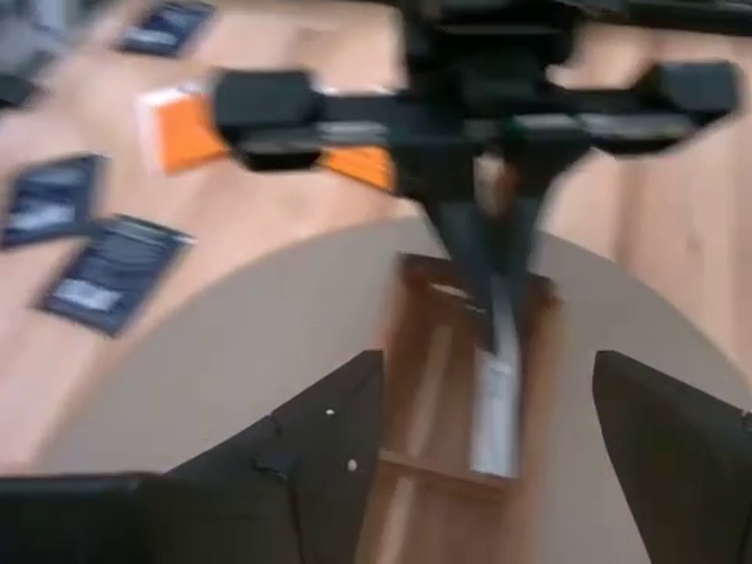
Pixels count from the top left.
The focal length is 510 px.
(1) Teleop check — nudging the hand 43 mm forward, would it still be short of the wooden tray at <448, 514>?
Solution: yes
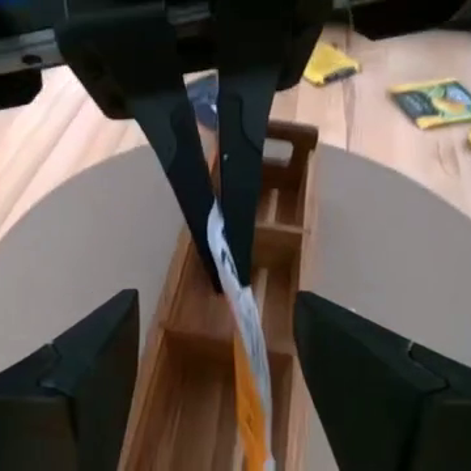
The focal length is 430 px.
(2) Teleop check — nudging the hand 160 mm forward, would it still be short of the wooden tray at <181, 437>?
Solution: no
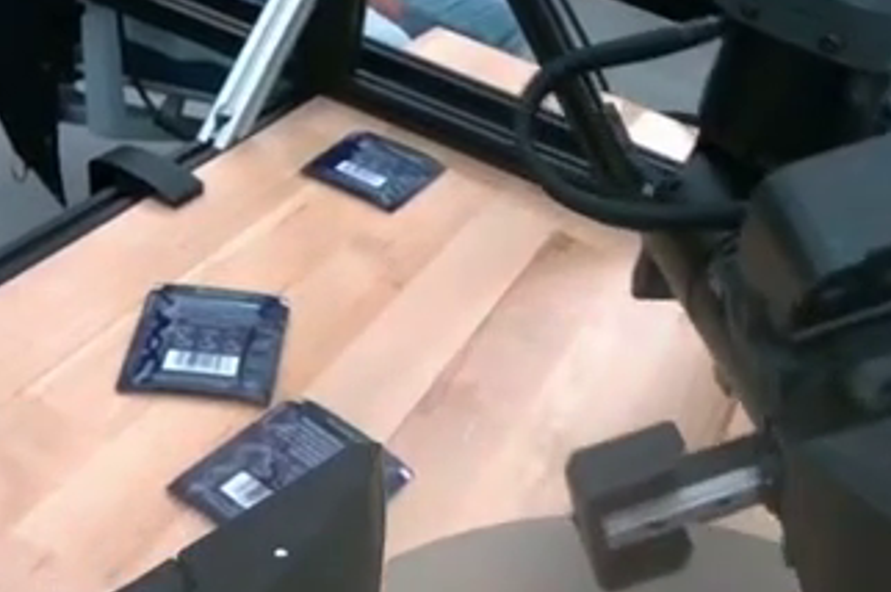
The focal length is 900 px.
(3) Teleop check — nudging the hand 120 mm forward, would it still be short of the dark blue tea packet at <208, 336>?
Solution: yes
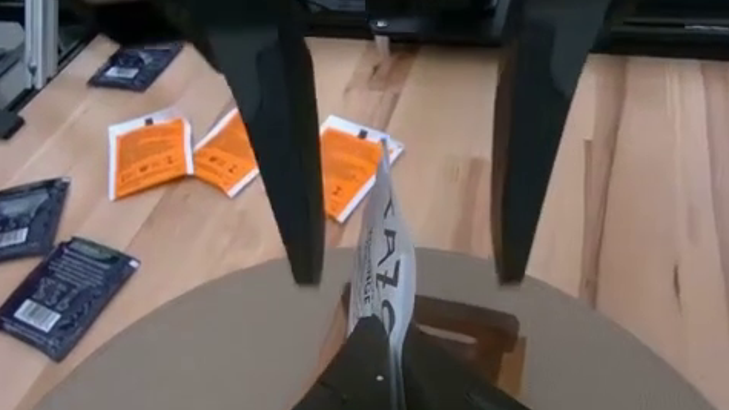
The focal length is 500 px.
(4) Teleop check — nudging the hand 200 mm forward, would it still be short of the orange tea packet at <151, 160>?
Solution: yes
